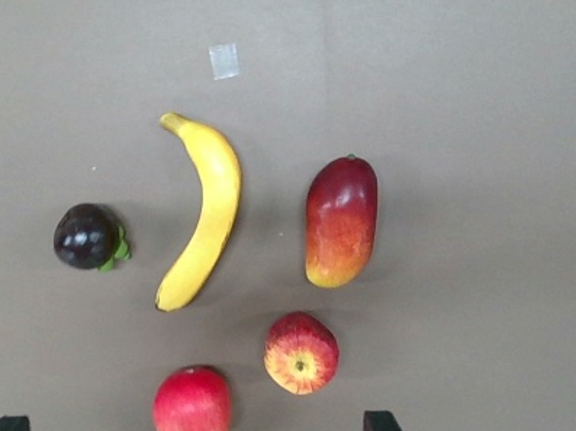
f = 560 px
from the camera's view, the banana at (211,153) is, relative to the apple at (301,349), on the left.
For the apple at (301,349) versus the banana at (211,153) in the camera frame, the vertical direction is down.
